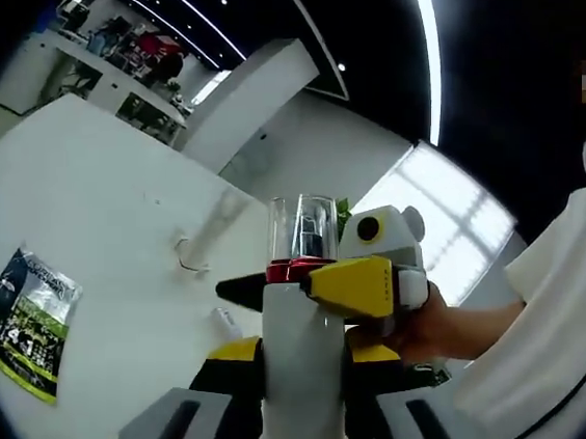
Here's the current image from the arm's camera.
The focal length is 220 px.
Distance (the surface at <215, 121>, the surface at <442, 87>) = 8 ft
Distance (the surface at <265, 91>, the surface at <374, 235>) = 9 ft
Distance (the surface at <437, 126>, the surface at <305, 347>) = 8 ft
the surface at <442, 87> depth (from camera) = 4 ft
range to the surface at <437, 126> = 6 ft
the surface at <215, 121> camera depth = 8 ft
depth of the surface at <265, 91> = 8 ft
